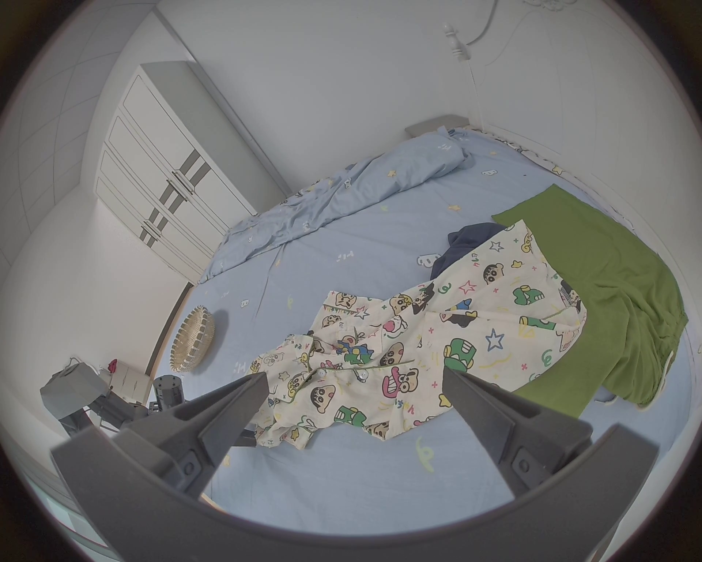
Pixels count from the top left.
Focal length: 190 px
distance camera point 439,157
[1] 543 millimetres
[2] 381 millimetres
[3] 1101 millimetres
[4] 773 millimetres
1
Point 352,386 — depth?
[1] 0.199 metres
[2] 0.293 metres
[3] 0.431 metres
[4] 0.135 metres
2
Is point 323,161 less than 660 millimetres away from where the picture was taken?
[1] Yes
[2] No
2
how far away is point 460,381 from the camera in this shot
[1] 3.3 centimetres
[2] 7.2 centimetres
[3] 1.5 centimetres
2
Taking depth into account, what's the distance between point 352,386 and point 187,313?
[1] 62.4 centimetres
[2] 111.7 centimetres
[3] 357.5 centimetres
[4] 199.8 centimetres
2
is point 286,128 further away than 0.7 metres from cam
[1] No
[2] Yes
2
